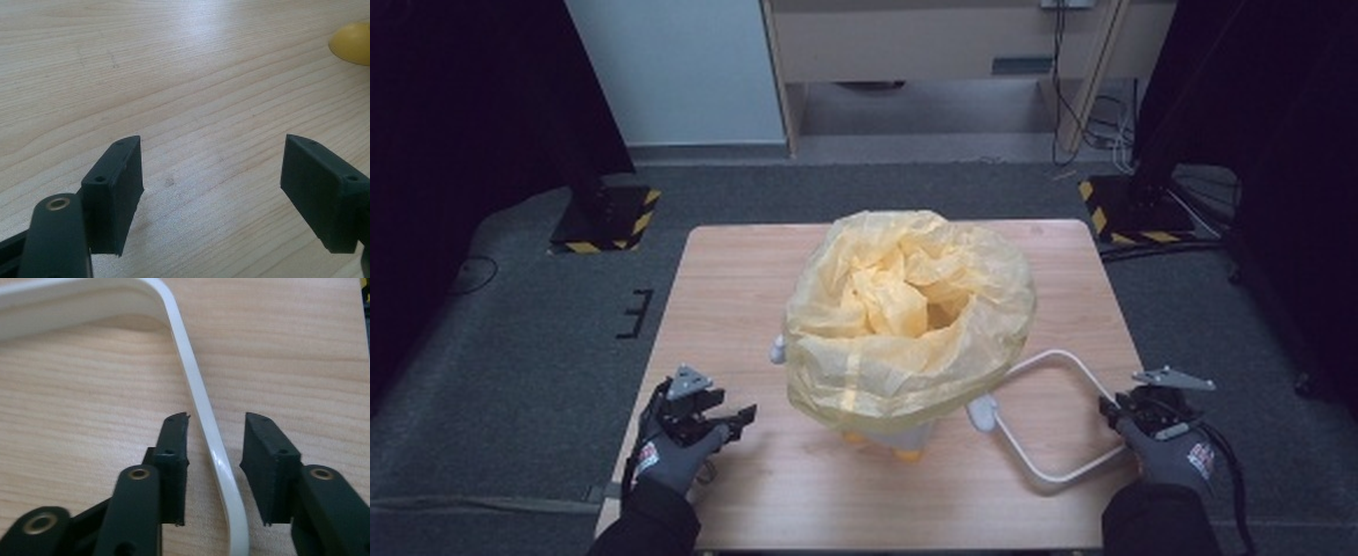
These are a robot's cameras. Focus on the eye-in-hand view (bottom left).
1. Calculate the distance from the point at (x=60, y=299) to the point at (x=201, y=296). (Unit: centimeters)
about 8.8 centimeters
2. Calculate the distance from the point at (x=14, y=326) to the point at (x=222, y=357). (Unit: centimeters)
about 13.0 centimeters
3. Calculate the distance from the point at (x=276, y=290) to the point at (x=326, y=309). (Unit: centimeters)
about 3.6 centimeters
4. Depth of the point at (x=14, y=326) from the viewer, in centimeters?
about 15.8 centimeters
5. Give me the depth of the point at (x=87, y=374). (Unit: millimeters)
about 150 millimeters
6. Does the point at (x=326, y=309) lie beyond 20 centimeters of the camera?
no
